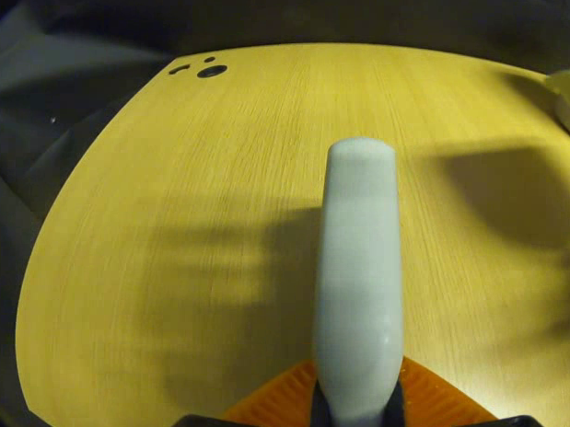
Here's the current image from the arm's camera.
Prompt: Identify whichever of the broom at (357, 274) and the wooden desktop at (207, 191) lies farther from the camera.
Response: the wooden desktop

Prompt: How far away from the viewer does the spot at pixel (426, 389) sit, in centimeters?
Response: 8.6 cm or so.

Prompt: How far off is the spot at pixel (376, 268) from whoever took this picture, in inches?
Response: Depth: 4.4 in.

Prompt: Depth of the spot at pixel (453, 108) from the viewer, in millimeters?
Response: Approximately 317 mm.

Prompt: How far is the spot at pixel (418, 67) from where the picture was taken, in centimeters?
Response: 39.6 cm or so.

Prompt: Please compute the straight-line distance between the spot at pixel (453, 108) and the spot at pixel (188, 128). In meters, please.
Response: Best guess: 0.344 m.

